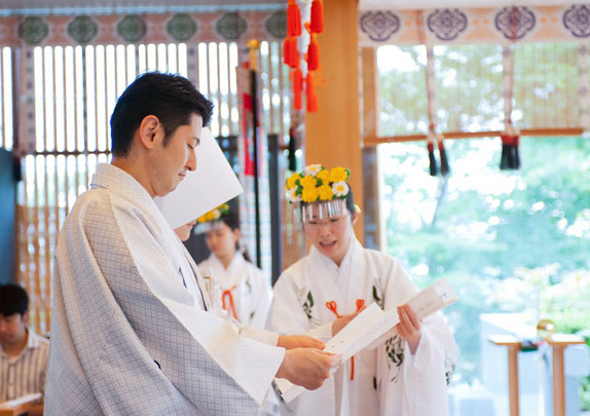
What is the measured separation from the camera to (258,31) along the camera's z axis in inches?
256

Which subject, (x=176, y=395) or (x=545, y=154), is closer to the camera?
(x=176, y=395)

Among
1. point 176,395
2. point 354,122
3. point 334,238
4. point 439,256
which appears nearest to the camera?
point 176,395

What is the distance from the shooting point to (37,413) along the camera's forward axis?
11.4 ft

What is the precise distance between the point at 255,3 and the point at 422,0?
1.73 m

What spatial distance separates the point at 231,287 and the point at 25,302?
1549 mm

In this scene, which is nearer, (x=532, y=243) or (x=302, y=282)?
(x=302, y=282)

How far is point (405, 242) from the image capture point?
8598mm

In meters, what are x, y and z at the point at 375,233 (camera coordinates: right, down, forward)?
(0.65, 0.21, 5.77)

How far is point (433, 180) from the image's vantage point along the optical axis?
829 cm

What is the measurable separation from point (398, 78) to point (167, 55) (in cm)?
217

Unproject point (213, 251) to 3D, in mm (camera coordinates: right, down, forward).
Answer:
(-583, 308, 5078)

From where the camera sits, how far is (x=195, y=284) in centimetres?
177

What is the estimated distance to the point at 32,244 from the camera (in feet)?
21.1

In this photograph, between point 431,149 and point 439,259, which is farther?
point 439,259

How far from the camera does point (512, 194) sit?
28.3 ft

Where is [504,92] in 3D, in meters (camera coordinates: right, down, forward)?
(1.67, -0.92, 5.76)

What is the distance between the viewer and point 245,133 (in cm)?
464

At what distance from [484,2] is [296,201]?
10.4ft

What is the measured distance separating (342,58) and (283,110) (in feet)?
4.35

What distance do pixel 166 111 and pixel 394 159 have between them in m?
6.62

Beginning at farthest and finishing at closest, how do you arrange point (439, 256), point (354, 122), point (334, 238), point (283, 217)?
point (439, 256), point (283, 217), point (354, 122), point (334, 238)

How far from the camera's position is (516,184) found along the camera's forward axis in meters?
8.63
